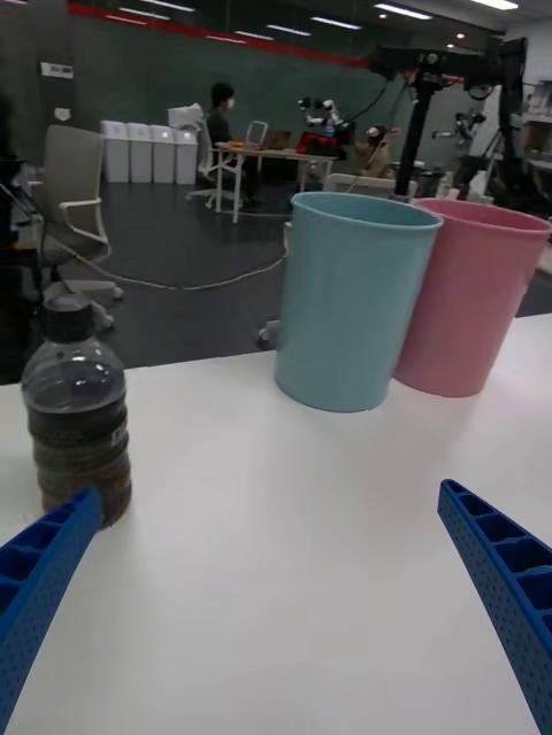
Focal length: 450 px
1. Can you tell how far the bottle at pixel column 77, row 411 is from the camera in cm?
29.4
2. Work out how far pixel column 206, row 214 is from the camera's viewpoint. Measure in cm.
517.4
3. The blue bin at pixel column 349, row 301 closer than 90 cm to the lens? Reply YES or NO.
YES
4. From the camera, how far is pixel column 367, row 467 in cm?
45.2
